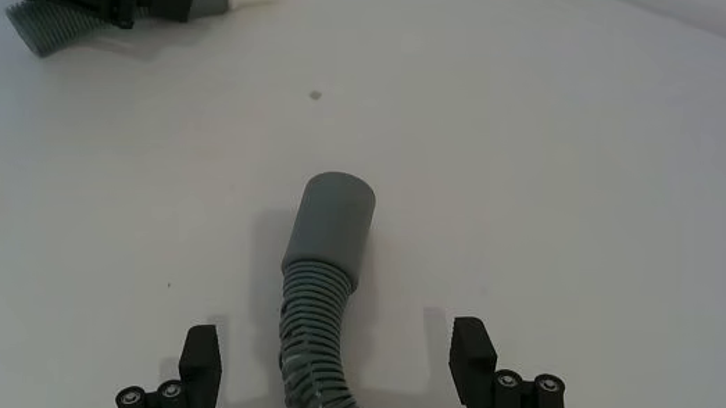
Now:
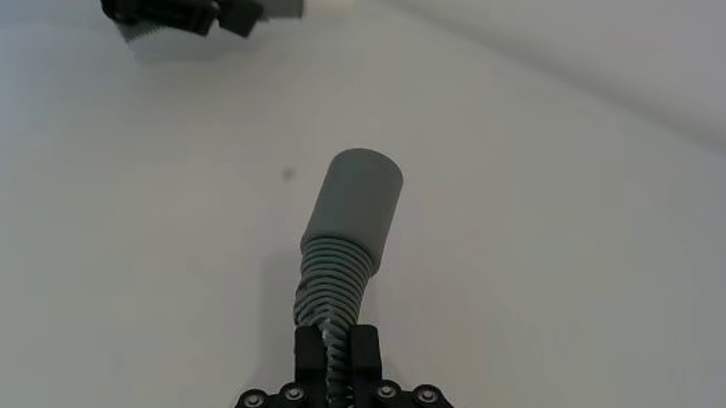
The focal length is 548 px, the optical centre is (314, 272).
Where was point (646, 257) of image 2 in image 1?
[687, 153]
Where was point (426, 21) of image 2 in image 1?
out of view
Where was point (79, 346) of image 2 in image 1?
[124, 276]
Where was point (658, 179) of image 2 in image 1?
[694, 75]
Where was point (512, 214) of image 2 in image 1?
[548, 119]
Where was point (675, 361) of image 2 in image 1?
[723, 253]
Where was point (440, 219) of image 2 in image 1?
[475, 129]
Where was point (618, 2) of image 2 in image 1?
out of view
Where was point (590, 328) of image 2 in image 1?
[635, 226]
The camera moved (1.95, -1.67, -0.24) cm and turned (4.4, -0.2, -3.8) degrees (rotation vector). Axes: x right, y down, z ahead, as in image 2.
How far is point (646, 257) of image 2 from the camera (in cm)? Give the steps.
Same point in image 1: (687, 153)
Lens distortion: small
Corrected for the turn = (687, 153) rotated by (-4.4, 0.2, 3.8) degrees = (691, 221)
Disparity in x = 691 - 646 = 45 px
Pixels from centre = 691 - 314 = 377 px
Depth = (focal length * move right - pixels from centre * move ahead) / disparity = (548 * 1.95 - 377 * (-0.24)) / 45 = (1068.6 - (-90.48)) / 45 = 1159.08 / 45 = 25.8 cm
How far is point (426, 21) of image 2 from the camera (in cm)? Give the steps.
Same point in image 1: out of view, so can't triangulate
Estimated depth ~ 34.5 cm
